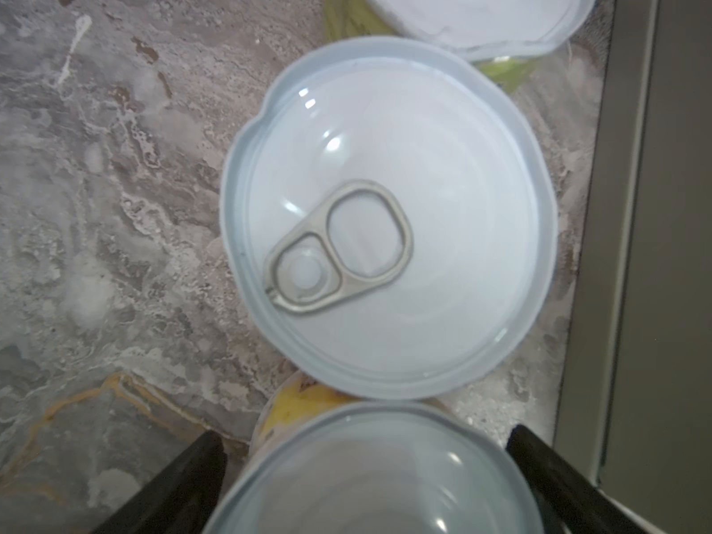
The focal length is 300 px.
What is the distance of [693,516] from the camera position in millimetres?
84

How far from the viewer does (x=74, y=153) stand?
116mm

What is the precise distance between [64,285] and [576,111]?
23.3cm

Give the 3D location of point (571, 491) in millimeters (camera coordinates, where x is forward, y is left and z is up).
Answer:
(64, -48, -47)

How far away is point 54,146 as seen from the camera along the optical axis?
0.116 m

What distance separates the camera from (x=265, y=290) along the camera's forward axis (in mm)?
62

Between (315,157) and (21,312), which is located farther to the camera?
(21,312)

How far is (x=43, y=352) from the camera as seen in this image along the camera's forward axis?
108 mm

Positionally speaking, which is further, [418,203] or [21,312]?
[21,312]

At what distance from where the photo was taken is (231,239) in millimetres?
61

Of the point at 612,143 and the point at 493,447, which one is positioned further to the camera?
the point at 612,143

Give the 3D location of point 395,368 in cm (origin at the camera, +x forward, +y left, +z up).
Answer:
(6.4, -0.9, -2.1)

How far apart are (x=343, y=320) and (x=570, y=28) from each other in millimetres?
92

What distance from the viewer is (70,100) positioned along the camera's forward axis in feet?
0.387

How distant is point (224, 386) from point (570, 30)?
5.91 inches

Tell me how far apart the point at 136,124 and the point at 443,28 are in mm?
116

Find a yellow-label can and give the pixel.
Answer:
(370, 481)

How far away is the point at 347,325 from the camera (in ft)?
0.209
